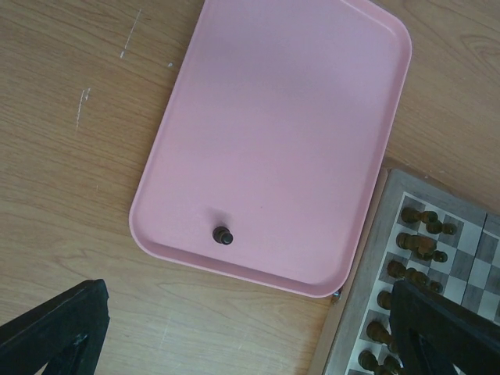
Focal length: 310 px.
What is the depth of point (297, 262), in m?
0.306
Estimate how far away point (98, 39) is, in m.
0.252
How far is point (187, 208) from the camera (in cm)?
27.3
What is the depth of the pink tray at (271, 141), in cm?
31.0
